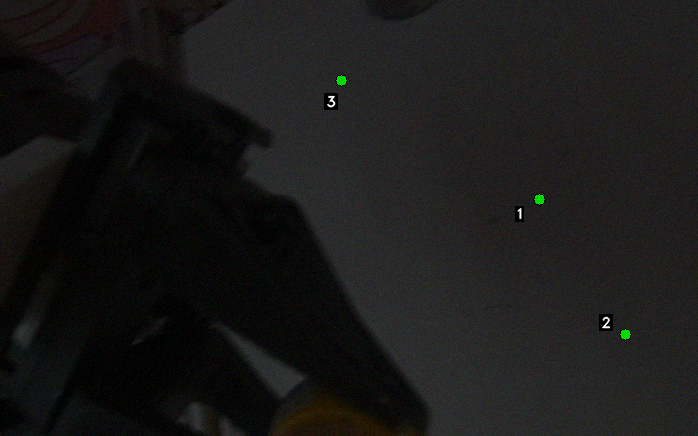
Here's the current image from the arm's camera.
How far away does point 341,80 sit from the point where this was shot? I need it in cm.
41.7

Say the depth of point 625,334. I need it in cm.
27.7

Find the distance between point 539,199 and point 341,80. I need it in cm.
19.6

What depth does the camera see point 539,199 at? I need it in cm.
32.0

